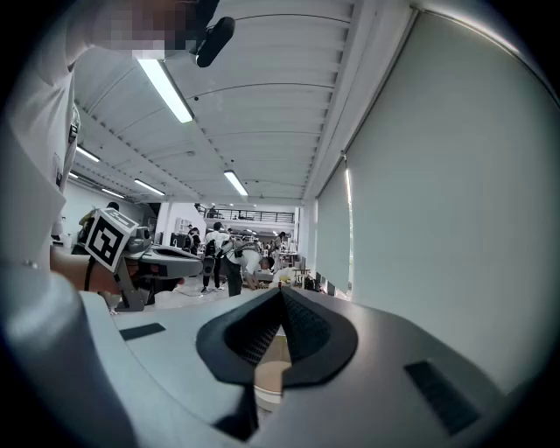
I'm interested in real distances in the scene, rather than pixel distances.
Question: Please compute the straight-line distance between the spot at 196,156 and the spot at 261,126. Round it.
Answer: It comes to 1.7 m.

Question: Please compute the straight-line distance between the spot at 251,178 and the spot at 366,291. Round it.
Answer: It comes to 3.3 m.

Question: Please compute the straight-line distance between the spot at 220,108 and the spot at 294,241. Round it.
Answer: It comes to 4.0 m.

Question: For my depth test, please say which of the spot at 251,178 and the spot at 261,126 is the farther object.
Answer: I'd go with the spot at 251,178.

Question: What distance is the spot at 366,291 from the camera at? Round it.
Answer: About 1.0 m from the camera.

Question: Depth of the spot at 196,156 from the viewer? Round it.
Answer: Its depth is about 2.4 m.

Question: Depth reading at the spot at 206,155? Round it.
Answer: Roughly 2.2 m from the viewpoint.

